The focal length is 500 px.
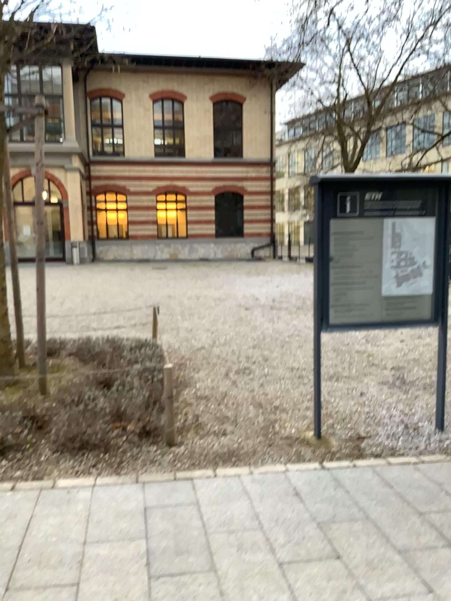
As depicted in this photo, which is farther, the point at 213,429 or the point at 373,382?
the point at 373,382

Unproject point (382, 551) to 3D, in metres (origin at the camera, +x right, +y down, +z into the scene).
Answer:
(0.76, 1.25, 2.43)

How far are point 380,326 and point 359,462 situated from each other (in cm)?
104

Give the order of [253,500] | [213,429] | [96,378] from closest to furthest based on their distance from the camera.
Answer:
[253,500], [213,429], [96,378]

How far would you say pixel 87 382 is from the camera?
4566 mm

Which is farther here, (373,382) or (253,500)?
(373,382)

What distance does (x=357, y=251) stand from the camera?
3.80 metres

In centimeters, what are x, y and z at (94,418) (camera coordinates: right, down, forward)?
(-101, 96, 388)

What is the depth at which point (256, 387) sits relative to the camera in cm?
482

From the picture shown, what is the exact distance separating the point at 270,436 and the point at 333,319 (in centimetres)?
101

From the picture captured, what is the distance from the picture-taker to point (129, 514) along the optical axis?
272 cm

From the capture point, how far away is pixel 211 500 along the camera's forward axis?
114 inches

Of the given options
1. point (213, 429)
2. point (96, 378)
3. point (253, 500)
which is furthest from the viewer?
point (96, 378)

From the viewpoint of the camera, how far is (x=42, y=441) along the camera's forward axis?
3.59 m

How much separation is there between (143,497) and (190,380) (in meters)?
2.08

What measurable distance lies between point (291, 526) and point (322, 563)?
1.05ft

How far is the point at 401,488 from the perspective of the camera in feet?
10.1

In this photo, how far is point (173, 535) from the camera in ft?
8.32

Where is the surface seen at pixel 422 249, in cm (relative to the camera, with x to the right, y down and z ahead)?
(152, -35, 386)

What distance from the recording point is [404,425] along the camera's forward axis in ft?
13.3

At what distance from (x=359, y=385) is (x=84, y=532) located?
3087 mm

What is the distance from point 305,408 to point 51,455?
6.96 feet
